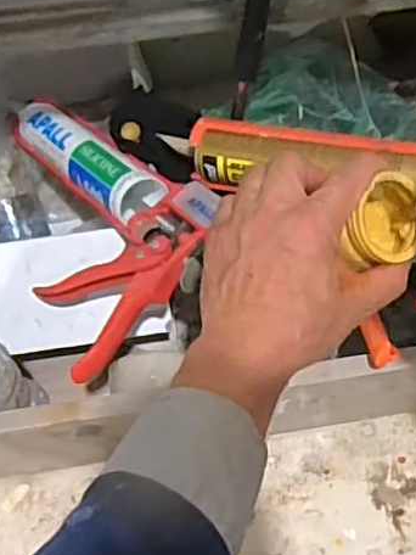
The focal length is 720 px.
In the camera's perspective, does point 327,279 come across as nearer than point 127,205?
Yes

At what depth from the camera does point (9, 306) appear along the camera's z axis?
25.74 inches

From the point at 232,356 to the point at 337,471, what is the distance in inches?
13.80

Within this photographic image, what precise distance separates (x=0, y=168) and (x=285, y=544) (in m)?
0.452

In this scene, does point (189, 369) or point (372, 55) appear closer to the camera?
point (189, 369)

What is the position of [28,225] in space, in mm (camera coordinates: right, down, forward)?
(-174, -49, 729)

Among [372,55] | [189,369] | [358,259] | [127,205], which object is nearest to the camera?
[189,369]

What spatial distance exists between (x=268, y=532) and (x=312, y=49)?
50.1 centimetres

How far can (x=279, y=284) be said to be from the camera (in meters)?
0.386

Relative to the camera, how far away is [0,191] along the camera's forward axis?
72.5 cm

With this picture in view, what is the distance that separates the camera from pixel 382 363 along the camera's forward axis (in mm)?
545

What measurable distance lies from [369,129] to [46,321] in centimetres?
36.3

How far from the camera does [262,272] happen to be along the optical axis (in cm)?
38.9

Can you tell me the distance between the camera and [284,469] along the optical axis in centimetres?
67.9

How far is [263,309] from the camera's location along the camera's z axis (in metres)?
0.385

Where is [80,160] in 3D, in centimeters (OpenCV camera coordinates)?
(-11.1, -10.3, 66.3)

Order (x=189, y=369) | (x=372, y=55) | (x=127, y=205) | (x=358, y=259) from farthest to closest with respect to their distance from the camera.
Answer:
1. (x=372, y=55)
2. (x=127, y=205)
3. (x=358, y=259)
4. (x=189, y=369)

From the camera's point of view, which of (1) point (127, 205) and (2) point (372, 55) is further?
(2) point (372, 55)

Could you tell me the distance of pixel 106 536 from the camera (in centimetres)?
29.2

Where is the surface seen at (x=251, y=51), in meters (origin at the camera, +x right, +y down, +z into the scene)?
(0.039, -0.193, 0.638)

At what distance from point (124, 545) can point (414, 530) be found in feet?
1.445

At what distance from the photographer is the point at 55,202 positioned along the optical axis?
0.805 metres

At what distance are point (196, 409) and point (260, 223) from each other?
0.112 m
